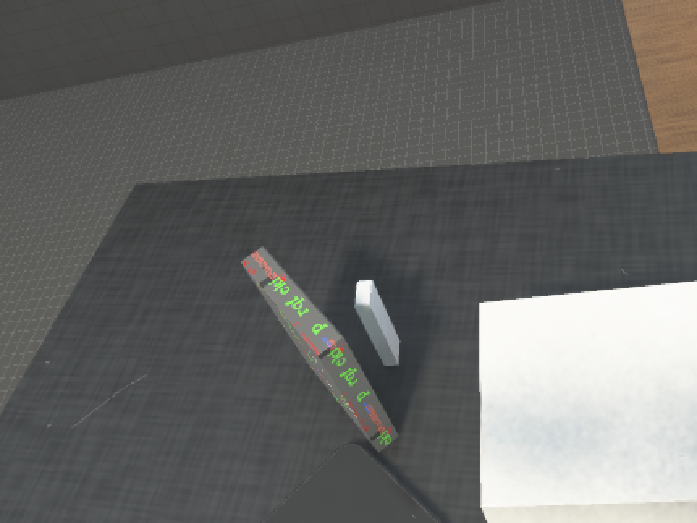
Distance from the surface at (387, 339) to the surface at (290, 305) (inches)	3
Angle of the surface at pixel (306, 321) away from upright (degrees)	89
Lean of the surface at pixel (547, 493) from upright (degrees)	89
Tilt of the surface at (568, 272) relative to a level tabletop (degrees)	0
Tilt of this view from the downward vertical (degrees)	45
